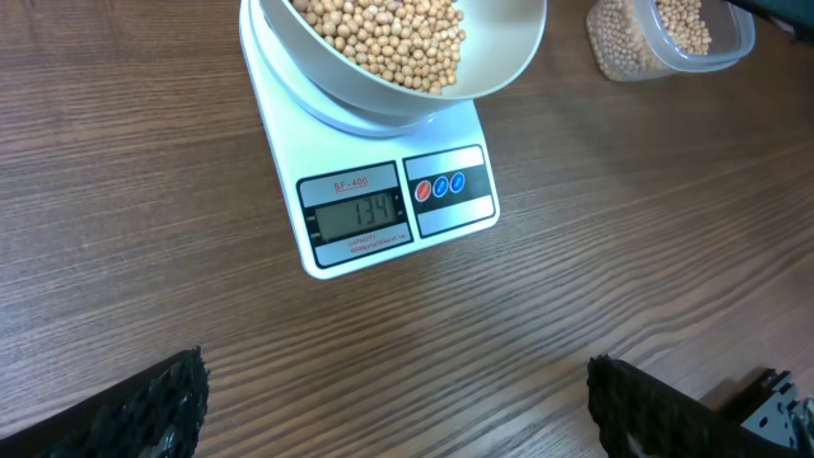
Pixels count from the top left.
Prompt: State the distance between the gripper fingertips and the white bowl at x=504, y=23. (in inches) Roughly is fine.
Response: ~9 inches

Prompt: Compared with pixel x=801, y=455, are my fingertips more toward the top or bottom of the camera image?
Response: top

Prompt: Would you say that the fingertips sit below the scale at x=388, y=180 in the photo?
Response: yes

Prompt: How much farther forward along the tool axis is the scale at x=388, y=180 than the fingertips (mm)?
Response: ~186 millimeters

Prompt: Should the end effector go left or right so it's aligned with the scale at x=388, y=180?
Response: left

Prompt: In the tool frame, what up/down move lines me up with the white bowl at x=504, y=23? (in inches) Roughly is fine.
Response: up: 3 inches

